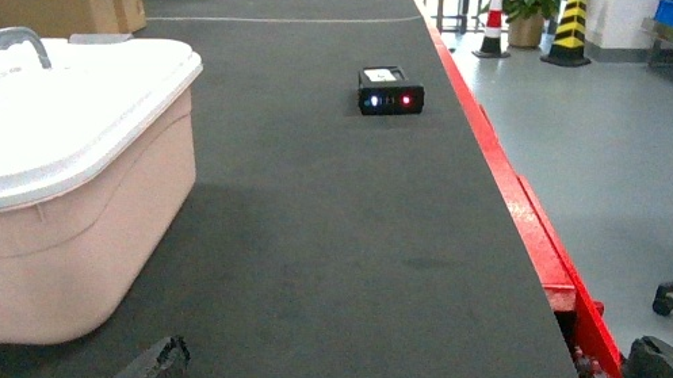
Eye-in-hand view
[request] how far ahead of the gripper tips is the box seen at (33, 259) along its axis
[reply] About 0.204 m.
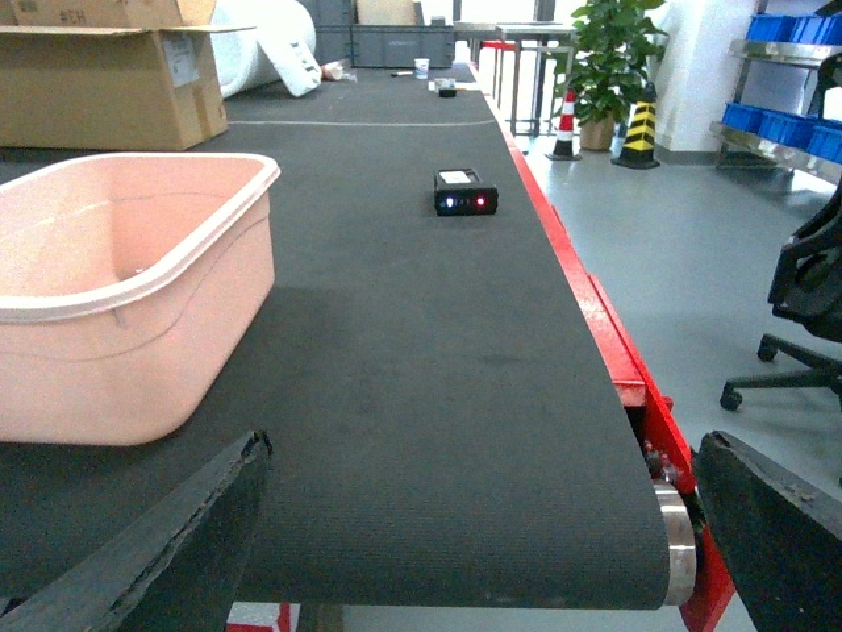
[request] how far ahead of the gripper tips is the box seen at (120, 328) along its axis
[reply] About 0.202 m.
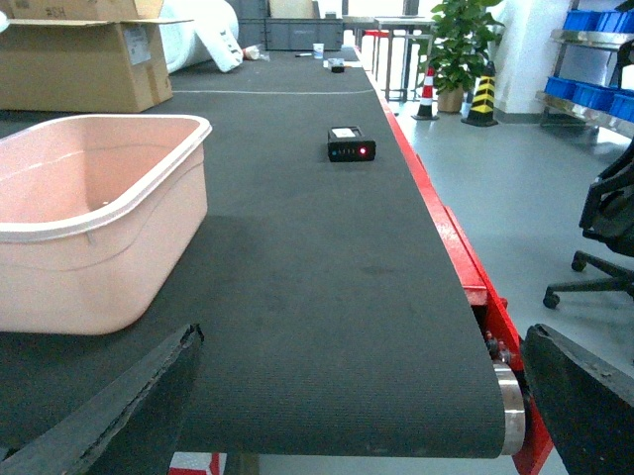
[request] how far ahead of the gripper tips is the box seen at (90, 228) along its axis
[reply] About 0.194 m.
